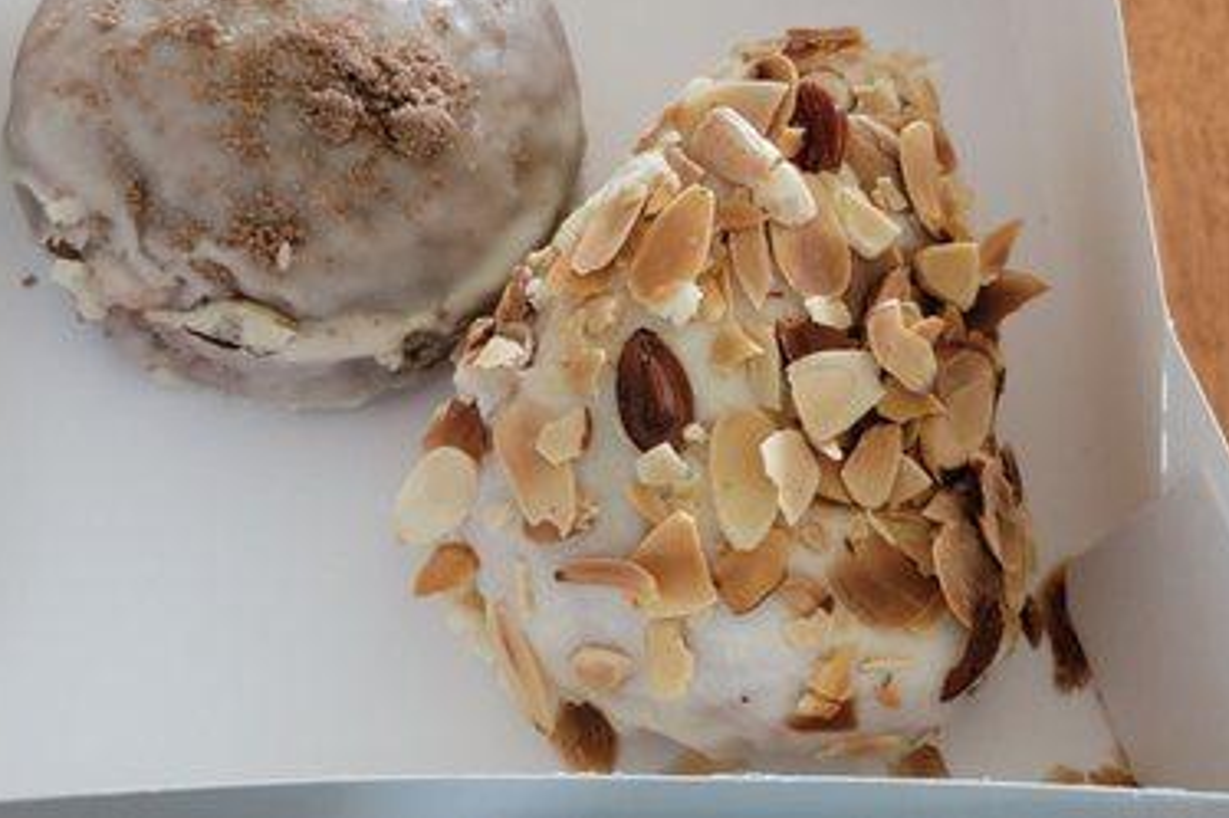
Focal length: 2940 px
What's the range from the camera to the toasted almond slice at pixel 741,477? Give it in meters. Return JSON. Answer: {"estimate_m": 0.441}
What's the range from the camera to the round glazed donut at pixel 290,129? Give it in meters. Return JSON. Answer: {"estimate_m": 0.488}
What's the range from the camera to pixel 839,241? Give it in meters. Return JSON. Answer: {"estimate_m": 0.456}
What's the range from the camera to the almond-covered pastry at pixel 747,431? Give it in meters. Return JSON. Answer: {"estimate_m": 0.442}
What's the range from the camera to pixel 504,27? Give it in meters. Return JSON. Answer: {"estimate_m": 0.509}
